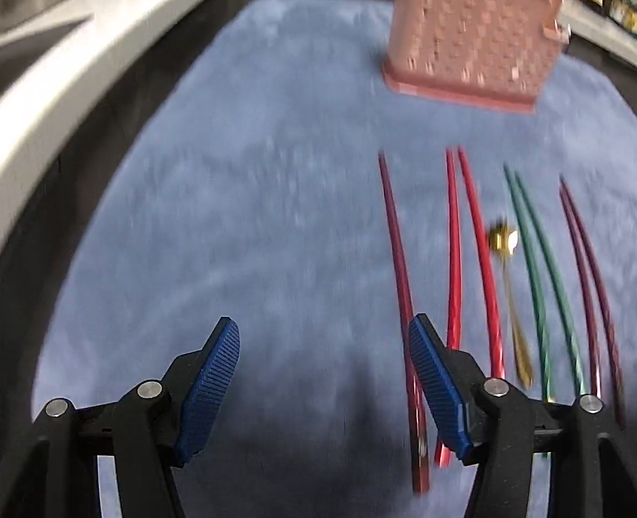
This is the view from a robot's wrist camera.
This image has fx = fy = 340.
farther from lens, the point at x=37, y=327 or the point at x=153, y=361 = point at x=37, y=327
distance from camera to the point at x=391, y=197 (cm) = 24.3
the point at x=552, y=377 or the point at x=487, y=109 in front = point at x=552, y=377
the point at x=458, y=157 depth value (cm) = 26.9
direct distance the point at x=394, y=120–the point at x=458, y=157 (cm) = 6.6
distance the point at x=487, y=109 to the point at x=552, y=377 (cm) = 27.1
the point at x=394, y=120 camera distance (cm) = 28.7
